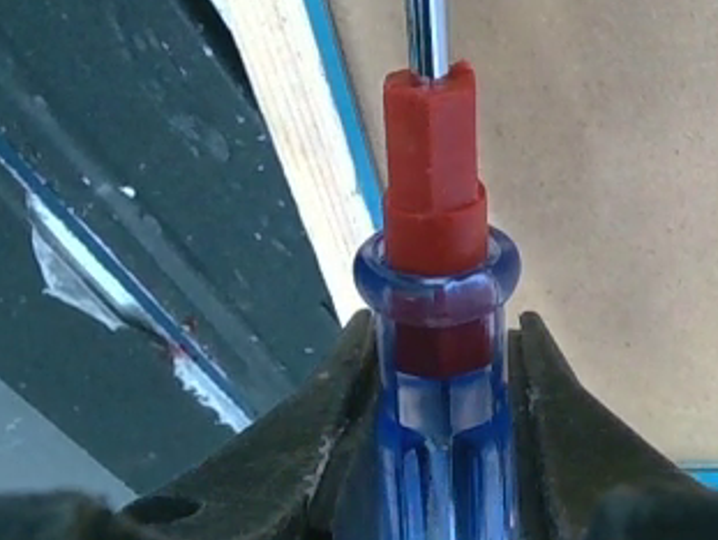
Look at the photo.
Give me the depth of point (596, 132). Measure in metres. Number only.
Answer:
0.17
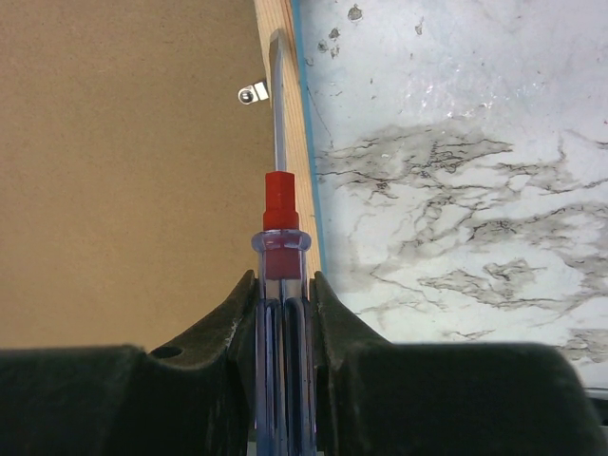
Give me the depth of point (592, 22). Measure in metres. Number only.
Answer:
0.15
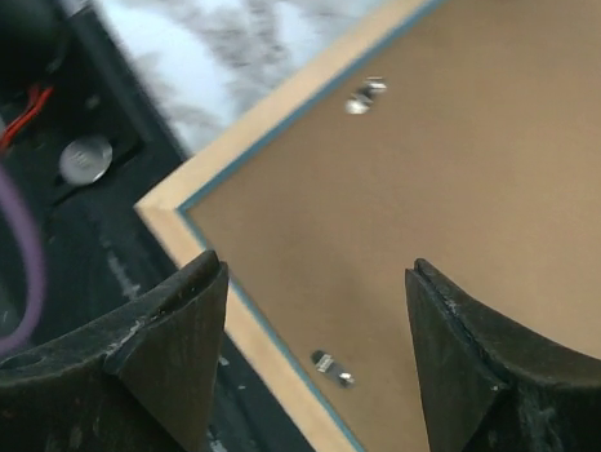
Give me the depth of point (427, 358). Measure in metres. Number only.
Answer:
0.11
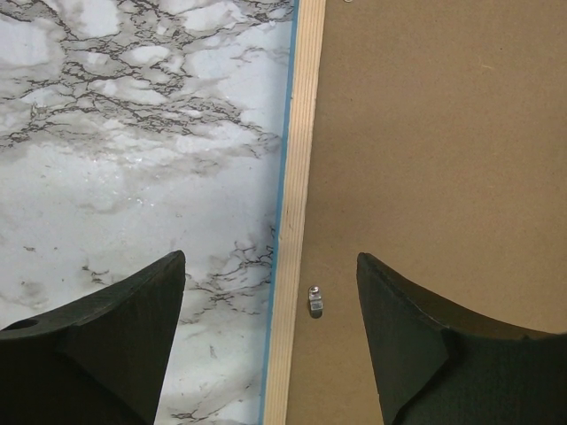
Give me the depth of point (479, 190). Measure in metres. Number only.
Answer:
0.23
